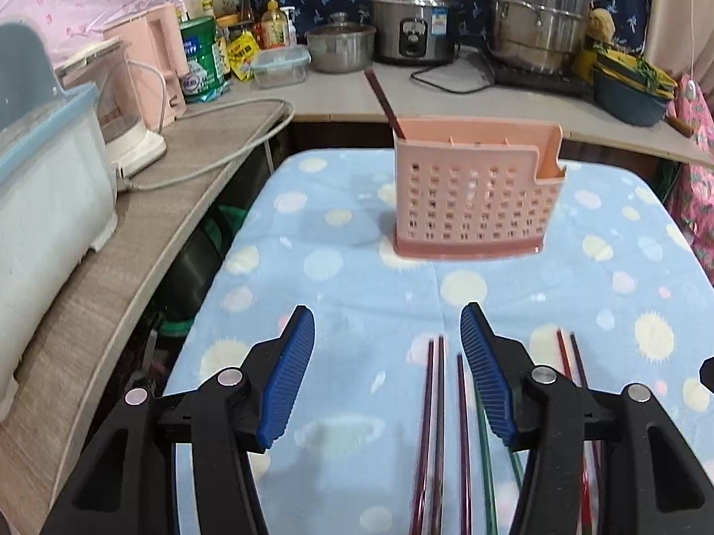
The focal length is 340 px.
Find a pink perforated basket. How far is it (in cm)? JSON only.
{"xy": [477, 184], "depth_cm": 31.8}
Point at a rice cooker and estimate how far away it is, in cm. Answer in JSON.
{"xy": [413, 7], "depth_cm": 72.1}
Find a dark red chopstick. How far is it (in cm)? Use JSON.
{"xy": [462, 429], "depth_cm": 23.7}
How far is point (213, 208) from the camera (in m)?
0.602
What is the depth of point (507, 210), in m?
0.341
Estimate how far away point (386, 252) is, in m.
0.393
